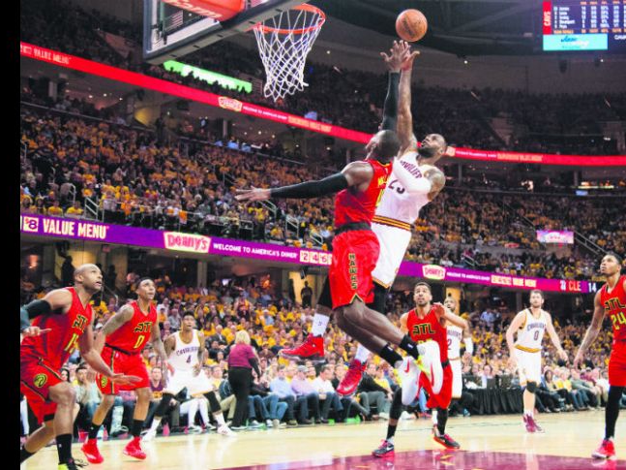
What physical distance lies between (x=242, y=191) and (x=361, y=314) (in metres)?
1.45

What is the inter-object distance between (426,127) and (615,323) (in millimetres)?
27262

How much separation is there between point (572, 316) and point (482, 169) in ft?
28.5

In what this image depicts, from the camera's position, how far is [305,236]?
973 inches

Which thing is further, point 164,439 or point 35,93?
point 35,93

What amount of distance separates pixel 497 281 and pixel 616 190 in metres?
12.8

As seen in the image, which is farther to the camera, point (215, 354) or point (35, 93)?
point (35, 93)

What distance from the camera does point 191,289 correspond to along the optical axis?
21709 millimetres

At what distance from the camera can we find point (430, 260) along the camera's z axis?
2752 centimetres

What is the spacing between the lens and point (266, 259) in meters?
22.5

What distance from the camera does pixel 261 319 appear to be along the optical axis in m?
20.1

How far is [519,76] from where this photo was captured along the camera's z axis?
40.5 m

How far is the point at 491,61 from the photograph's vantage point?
3998 centimetres

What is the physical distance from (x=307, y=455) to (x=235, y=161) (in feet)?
65.4

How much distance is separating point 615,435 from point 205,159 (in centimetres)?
1831

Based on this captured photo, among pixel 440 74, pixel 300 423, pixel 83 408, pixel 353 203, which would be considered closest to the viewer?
pixel 353 203

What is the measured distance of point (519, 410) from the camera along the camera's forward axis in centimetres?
1924

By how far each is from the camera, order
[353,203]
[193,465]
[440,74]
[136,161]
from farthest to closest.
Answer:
1. [440,74]
2. [136,161]
3. [193,465]
4. [353,203]

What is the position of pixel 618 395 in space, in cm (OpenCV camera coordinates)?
(337, 177, 823)

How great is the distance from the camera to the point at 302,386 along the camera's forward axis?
1471cm

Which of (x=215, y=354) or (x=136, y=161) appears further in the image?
(x=136, y=161)

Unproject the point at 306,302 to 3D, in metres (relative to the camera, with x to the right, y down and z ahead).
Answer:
(-0.23, 2.27, 25.30)

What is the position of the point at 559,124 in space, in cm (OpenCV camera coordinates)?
(1263, -565, 3831)
